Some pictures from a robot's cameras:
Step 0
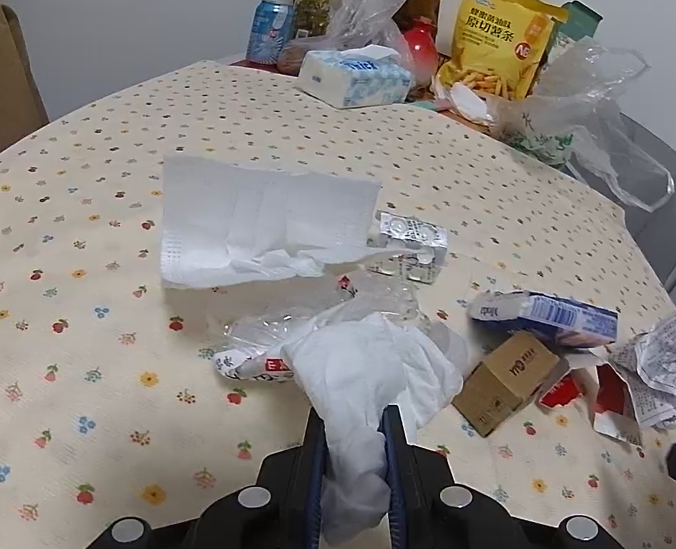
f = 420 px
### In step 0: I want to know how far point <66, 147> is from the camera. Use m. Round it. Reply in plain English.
0.28 m from the camera.

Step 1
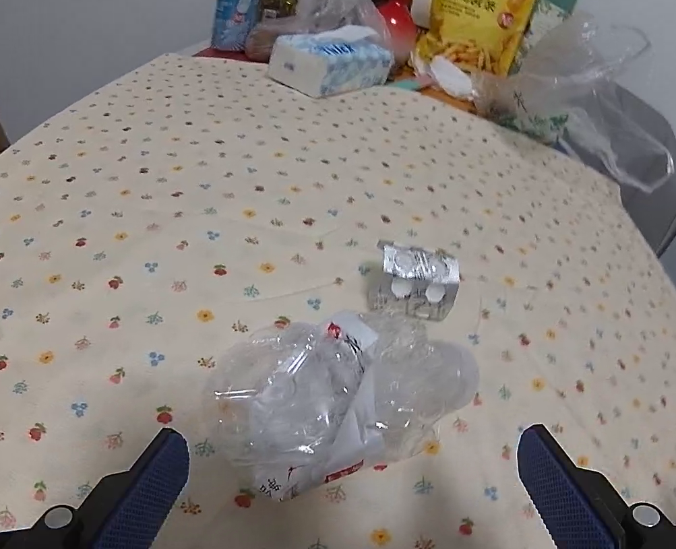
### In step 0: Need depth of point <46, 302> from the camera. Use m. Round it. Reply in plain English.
About 0.16 m.

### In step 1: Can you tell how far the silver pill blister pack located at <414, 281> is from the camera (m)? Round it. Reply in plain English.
Roughly 0.20 m.

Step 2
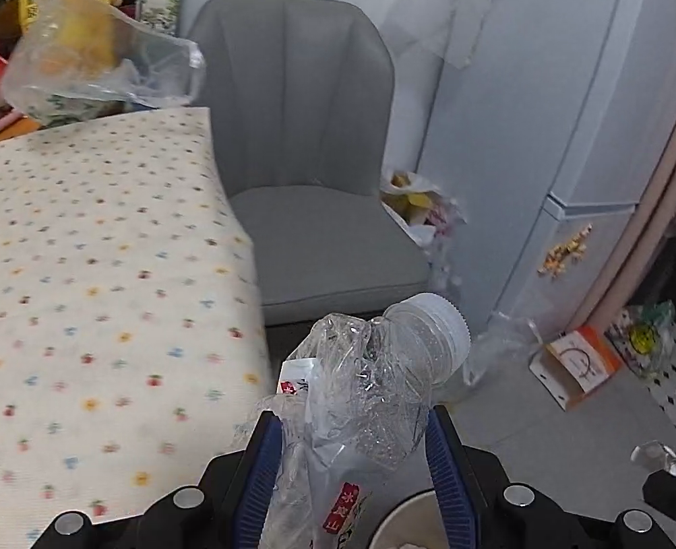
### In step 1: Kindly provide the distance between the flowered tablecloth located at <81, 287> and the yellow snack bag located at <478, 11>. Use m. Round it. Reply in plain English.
It's about 0.76 m.

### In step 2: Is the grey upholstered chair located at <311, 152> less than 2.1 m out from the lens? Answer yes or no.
yes

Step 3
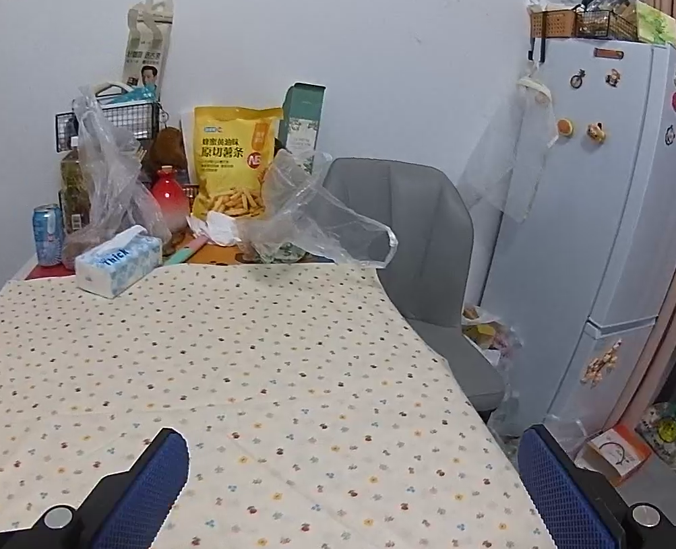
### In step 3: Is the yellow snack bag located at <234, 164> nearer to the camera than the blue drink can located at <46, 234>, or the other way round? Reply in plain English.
The blue drink can, I think.

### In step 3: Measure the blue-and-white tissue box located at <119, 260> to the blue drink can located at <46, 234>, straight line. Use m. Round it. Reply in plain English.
Around 0.22 m, point to point.

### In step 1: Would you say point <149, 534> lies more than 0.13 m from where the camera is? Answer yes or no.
no

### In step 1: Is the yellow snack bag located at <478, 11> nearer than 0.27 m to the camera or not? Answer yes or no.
no

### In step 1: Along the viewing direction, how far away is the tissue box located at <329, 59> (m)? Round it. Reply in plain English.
Roughly 0.41 m.

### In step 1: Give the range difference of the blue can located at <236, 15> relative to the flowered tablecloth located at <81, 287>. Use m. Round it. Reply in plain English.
0.33 m more distance.

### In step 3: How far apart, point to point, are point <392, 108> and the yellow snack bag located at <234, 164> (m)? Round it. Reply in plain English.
Close to 0.54 m.

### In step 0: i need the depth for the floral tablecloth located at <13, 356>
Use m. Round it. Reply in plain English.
Around 0.14 m.

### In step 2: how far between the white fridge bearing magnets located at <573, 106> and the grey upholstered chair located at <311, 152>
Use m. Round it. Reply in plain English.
Estimated: 0.61 m.

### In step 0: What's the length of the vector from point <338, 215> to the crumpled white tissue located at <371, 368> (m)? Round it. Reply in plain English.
It comes to 0.08 m.

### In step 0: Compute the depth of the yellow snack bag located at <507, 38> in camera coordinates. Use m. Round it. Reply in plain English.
The depth is 0.66 m.

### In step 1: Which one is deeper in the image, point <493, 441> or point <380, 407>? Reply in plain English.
Point <493, 441> is further.

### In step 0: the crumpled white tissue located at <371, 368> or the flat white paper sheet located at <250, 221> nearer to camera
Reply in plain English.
The crumpled white tissue.

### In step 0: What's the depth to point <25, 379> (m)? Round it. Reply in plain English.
It's 0.13 m away.

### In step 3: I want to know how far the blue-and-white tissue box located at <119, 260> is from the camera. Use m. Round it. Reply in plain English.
The camera is 0.58 m from the blue-and-white tissue box located at <119, 260>.

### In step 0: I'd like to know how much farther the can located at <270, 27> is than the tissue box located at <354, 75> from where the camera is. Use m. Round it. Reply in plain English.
0.11 m more distance.

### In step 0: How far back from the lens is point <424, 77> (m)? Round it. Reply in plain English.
It's about 0.69 m away.

